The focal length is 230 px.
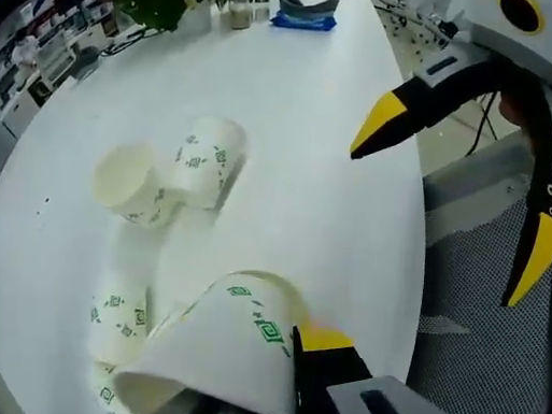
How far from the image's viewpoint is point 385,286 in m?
0.209

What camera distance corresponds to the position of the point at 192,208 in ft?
0.807

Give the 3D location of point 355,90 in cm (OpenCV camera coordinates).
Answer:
(13.8, -20.9, 34.9)

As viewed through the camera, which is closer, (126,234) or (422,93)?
(422,93)

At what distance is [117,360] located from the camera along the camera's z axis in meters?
0.120

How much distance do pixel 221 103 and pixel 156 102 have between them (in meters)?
0.133

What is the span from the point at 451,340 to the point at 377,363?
3.42 inches

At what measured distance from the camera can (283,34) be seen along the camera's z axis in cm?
46.5

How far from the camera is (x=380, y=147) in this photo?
5.28 inches

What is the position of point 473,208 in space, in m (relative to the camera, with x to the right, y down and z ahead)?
(0.241, -0.003, 0.199)

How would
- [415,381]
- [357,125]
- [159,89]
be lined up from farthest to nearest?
1. [159,89]
2. [357,125]
3. [415,381]

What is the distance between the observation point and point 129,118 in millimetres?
327

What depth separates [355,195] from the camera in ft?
0.838

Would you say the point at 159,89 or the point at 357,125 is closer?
the point at 357,125

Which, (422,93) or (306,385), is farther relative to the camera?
(422,93)

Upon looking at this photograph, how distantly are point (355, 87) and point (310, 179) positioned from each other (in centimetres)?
22.9

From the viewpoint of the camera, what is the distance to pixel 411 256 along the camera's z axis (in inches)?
8.75

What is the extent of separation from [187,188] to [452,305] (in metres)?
0.301

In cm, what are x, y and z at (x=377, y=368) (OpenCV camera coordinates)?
(10.1, 16.3, 17.1)

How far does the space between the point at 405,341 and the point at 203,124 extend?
1.031ft

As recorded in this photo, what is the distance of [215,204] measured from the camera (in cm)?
25.0

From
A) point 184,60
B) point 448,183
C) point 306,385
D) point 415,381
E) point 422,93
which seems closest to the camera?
point 306,385

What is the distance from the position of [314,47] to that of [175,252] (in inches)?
19.84
